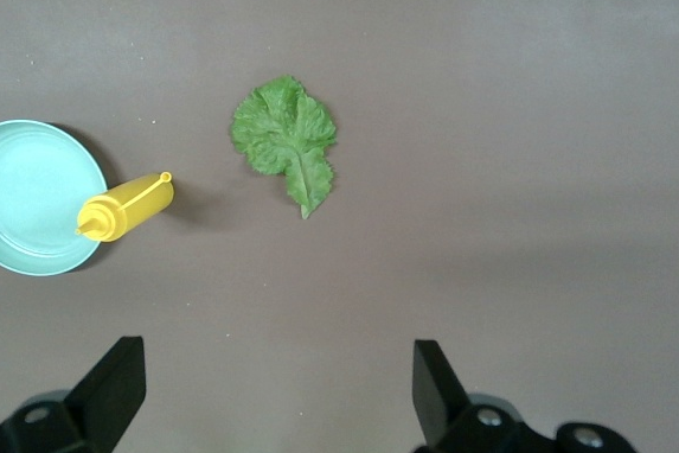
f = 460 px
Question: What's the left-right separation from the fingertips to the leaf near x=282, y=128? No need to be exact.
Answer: 2 centimetres to the left

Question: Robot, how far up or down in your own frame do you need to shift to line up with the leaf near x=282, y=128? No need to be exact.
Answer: 8 centimetres up

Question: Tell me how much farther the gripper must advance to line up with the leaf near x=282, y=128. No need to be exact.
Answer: 39 centimetres

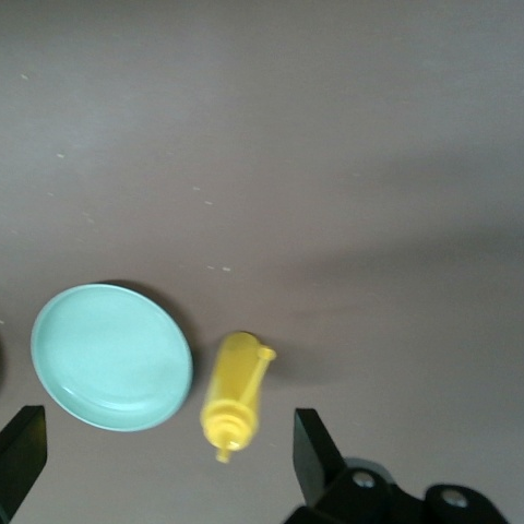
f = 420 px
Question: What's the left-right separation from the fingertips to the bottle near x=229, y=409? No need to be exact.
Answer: 4 centimetres to the right

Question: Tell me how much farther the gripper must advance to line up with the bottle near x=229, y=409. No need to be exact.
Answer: 18 centimetres

